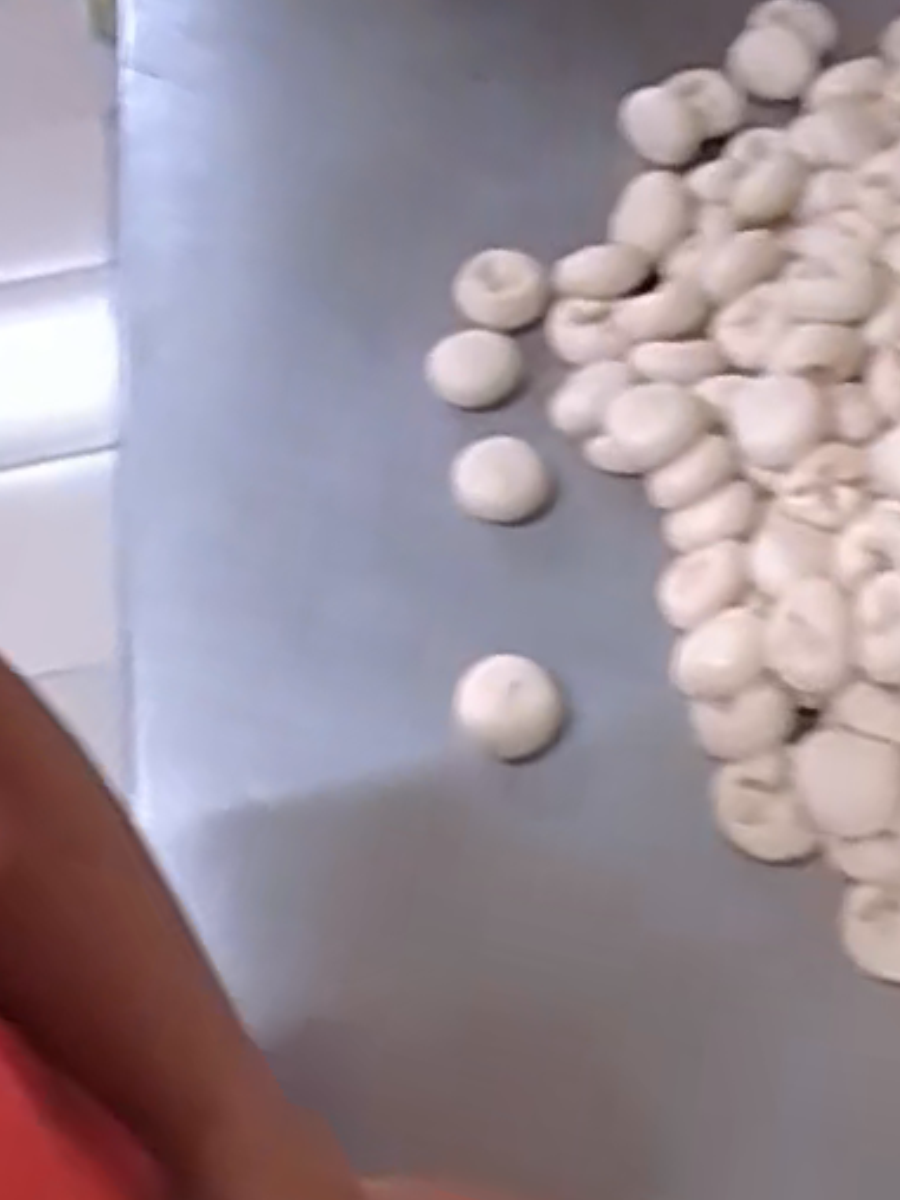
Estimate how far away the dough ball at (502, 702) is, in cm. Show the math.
Edges: (452, 708), (565, 708)
Physical size ≈ 5.4 cm
Size in the image = 565 − 452 = 113 px
Focal length ≈ 1420 px
Depth = focal length × physical size ÷ size in the image = 1420 × 5.4 ÷ 113 = 67.9 cm
